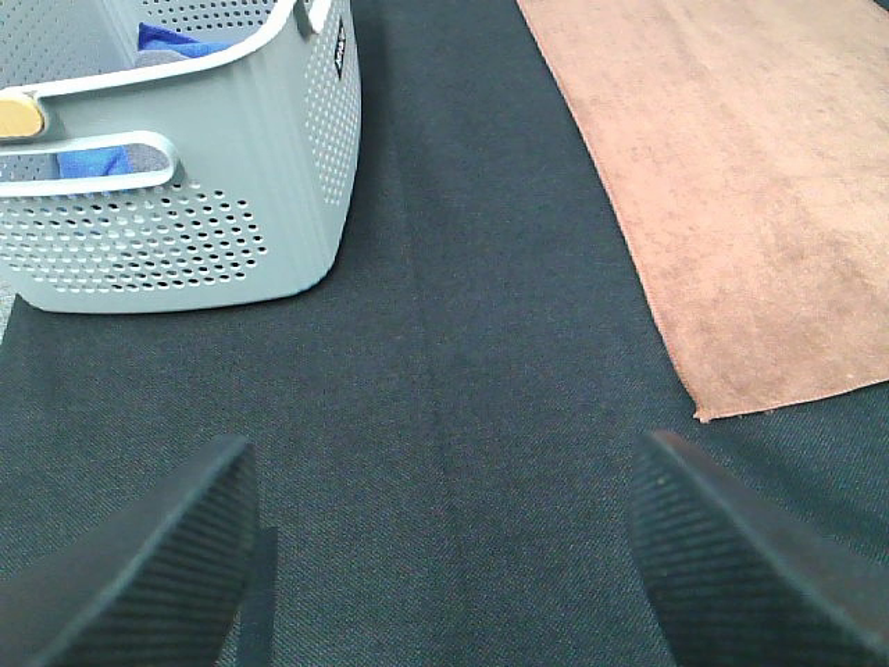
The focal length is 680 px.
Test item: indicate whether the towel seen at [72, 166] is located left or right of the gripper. Left, as far as I can tell.
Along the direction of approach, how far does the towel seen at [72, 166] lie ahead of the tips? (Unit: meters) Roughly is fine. The towel seen at [72, 166]: 0.37 metres.
